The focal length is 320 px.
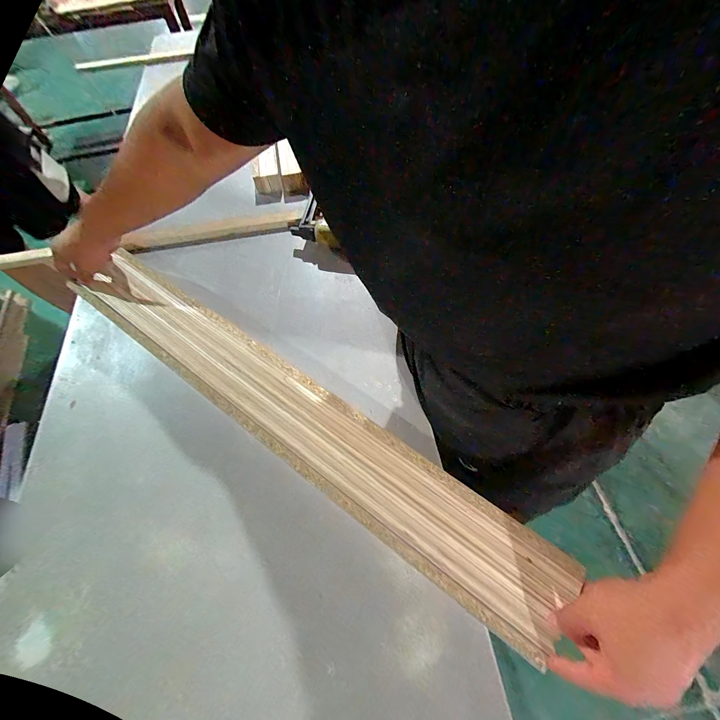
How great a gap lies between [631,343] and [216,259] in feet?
2.20

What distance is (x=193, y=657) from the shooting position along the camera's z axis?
367mm

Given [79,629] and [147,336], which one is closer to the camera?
[79,629]

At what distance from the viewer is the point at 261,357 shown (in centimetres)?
49.0

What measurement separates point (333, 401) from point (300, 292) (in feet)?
0.85

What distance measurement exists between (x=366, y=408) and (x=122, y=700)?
42.7 cm

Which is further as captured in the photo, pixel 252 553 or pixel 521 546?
pixel 252 553

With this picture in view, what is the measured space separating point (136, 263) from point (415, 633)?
73.4cm

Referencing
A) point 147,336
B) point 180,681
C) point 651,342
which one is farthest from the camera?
point 147,336

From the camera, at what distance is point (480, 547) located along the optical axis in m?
0.37

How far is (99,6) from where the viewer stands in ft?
4.78

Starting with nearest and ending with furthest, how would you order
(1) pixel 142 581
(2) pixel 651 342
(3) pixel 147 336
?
(2) pixel 651 342, (1) pixel 142 581, (3) pixel 147 336

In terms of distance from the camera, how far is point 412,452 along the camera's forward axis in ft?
1.39

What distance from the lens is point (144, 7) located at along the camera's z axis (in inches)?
64.14

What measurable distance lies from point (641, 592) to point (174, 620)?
1.613 feet

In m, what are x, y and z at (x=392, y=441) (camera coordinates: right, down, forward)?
(0.044, 0.111, 0.430)

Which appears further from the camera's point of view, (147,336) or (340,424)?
(147,336)

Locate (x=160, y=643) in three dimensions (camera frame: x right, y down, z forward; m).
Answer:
(-0.235, 0.333, 0.370)

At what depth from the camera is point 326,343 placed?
22.33 inches

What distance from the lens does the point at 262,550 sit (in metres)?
0.42

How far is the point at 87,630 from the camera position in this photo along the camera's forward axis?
14.74 inches

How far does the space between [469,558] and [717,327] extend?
12.69 inches

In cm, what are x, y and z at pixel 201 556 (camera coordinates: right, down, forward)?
(-20.6, 25.4, 40.9)
